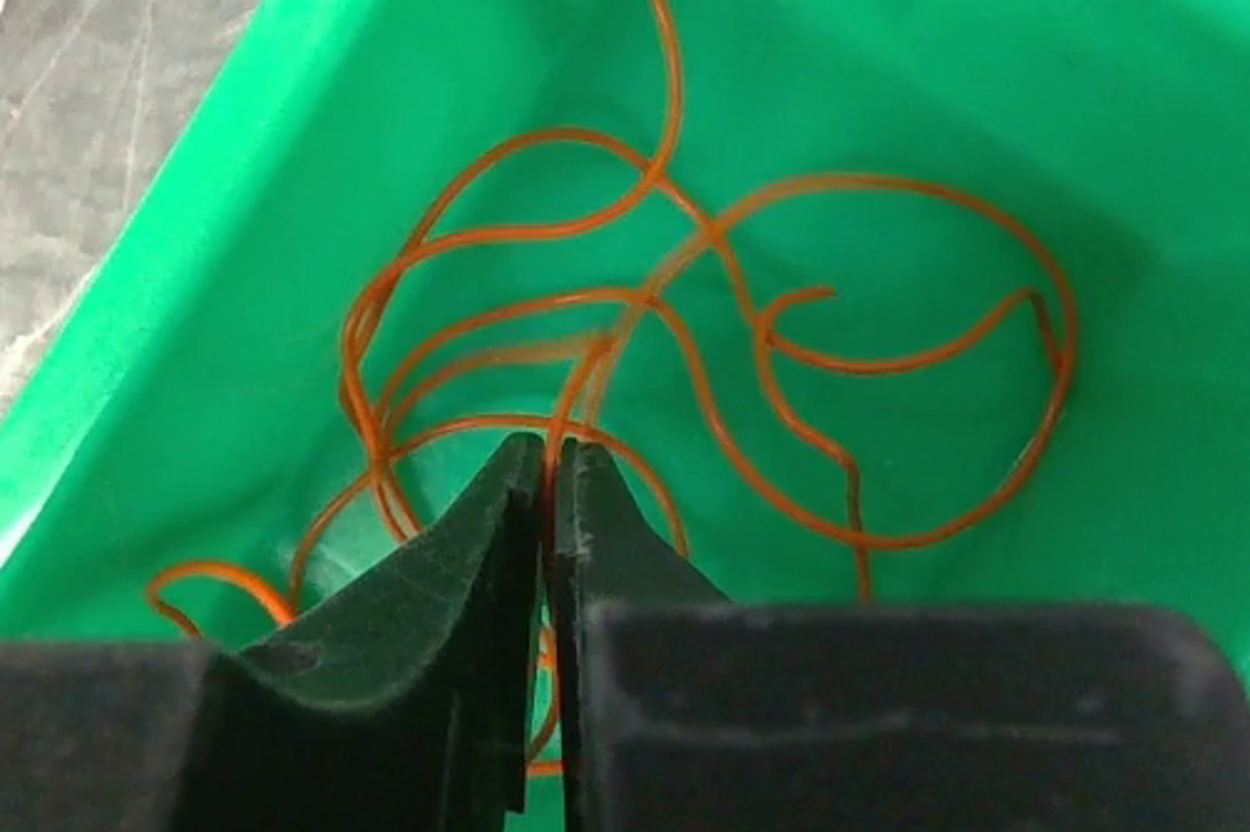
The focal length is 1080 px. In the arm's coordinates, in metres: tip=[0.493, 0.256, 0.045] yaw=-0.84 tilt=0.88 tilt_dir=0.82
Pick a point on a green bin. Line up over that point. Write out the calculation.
Green bin: pixel (1139, 58)
Going straight down, the gripper lands at: (582, 439)
Gap right in the picture ≈ 0.066 m
Gap up in the picture ≈ 0.047 m
Picture right, in the arm's axes = (cos(yaw), sin(yaw)) = (cos(-0.84), sin(-0.84)) = (0.667, -0.745)
Picture up, in the arm's axes = (-sin(yaw), cos(yaw)) = (0.745, 0.667)
Move = gap right × picture right + gap up × picture up = 0.066 × (0.667, -0.745) + 0.047 × (0.745, 0.667) = (0.079, -0.018) m
New position = tip + move = (0.493, 0.256) + (0.079, -0.018) = (0.572, 0.238) m
Length of the move = √(0.079² + (-0.018)²) = 0.081 m
Lined up before moving (within 0.02 m)? 0.081 ≥ 0.02, so no
